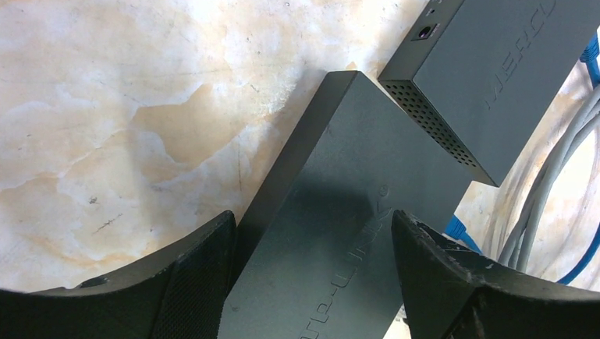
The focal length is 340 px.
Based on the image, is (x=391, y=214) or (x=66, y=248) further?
(x=391, y=214)

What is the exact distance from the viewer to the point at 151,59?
0.416 ft

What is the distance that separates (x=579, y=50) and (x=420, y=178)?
0.468 feet

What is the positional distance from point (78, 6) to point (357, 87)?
102mm

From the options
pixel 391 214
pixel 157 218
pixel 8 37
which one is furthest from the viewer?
pixel 391 214

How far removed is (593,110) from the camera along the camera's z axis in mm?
264

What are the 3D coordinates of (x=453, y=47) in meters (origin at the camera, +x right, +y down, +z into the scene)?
(0.073, -0.058, 0.157)

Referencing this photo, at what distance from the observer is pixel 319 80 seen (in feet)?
0.518

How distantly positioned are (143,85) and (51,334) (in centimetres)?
9.8

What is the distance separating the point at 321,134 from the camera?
0.137 meters

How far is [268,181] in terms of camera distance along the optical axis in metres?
0.152

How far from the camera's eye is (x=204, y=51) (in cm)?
13.4

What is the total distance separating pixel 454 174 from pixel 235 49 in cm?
12.6

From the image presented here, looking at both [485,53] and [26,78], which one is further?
[485,53]

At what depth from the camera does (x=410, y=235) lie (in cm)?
11.7

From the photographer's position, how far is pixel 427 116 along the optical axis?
0.172 m

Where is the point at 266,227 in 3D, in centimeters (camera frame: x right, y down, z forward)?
(-1.3, 2.4, 13.6)

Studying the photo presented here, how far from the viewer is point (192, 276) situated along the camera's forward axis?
0.096 m

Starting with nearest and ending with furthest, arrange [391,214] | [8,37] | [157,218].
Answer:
1. [8,37]
2. [157,218]
3. [391,214]

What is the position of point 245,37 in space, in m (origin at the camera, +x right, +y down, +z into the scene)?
(-0.022, -0.054, 0.140)

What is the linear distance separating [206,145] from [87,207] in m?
0.049
